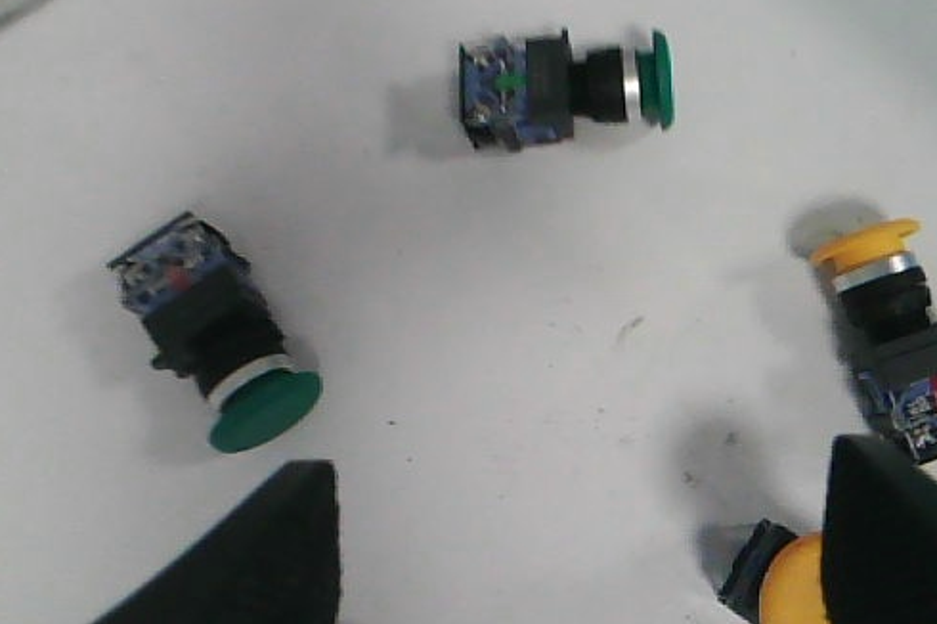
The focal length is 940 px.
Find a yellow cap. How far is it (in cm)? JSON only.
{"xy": [874, 242], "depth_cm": 31.5}
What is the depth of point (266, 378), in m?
0.31
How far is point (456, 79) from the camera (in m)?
0.37
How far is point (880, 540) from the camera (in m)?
0.10
